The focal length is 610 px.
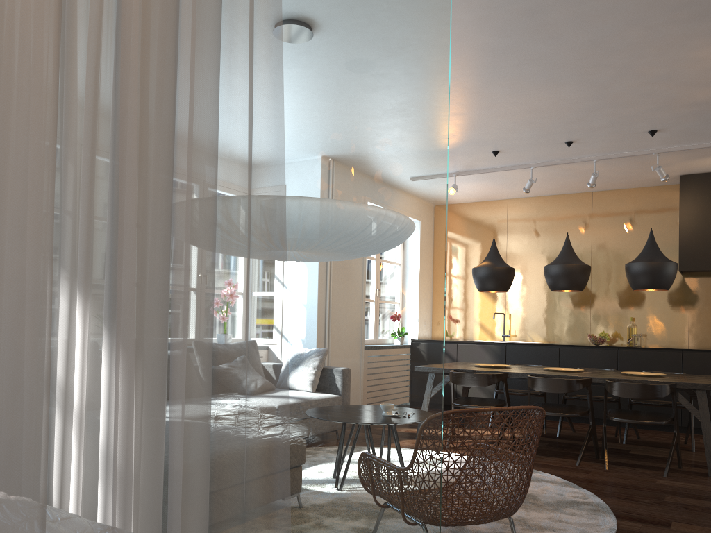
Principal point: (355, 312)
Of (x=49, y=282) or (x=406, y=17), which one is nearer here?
(x=49, y=282)

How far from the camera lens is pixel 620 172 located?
6694 mm

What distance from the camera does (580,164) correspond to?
21.0ft

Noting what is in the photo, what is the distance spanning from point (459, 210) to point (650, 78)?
438 centimetres

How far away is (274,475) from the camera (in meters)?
1.12

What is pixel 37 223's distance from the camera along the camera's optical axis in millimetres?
713

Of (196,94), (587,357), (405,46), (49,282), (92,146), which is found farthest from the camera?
(587,357)

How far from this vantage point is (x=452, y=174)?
6.89 meters

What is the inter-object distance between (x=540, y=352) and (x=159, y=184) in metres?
6.84

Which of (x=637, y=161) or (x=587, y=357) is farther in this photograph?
(x=587, y=357)

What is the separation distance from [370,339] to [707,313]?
637 cm

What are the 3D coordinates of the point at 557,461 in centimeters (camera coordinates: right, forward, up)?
(161, 489, -119)

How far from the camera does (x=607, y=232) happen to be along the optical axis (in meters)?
7.54

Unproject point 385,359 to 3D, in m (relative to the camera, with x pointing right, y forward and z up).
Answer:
(0.09, 1.93, -0.15)

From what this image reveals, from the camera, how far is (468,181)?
7.27m

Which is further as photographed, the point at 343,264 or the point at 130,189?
the point at 343,264

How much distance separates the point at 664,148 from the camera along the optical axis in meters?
5.78

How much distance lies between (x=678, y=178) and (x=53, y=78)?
7.42 meters

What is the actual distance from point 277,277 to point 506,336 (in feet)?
23.7

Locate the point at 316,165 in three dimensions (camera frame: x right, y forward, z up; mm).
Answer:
(-133, 2089, 501)

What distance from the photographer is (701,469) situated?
474 cm

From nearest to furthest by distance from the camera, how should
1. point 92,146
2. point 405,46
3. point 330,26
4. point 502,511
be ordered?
point 92,146 < point 405,46 < point 330,26 < point 502,511

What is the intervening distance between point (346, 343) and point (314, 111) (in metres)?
0.80
